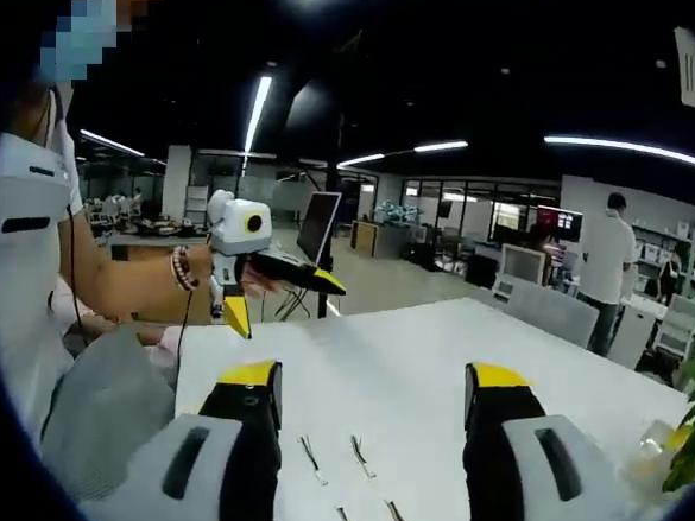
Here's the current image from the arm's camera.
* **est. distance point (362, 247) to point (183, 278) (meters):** 5.18
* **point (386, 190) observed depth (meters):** 5.45
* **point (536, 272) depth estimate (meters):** 1.79
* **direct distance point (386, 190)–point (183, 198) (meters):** 5.04
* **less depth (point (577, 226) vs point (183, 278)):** point (183, 278)
